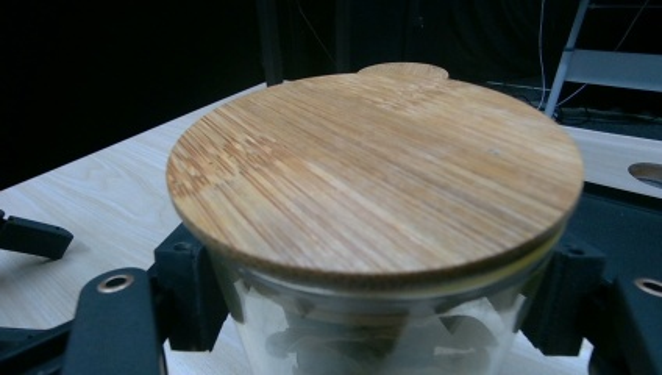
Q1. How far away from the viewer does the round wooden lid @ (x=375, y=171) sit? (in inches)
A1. 2.5 inches, roughly.

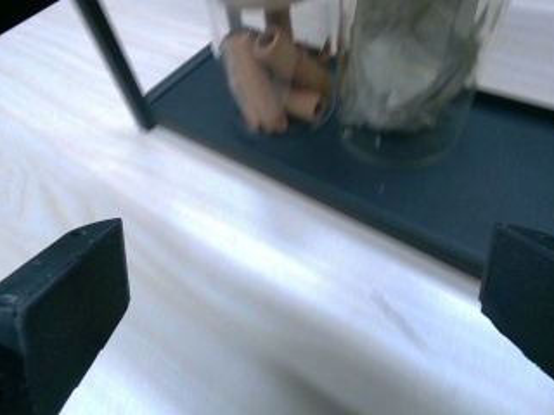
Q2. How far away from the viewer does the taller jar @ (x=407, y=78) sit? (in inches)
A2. 6.5 inches, roughly.

